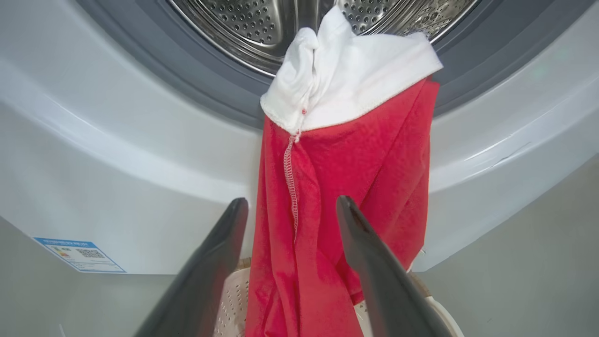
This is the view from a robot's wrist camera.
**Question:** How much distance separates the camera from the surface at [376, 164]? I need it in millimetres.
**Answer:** 190 millimetres

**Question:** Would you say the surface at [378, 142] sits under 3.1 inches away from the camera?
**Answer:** Nope

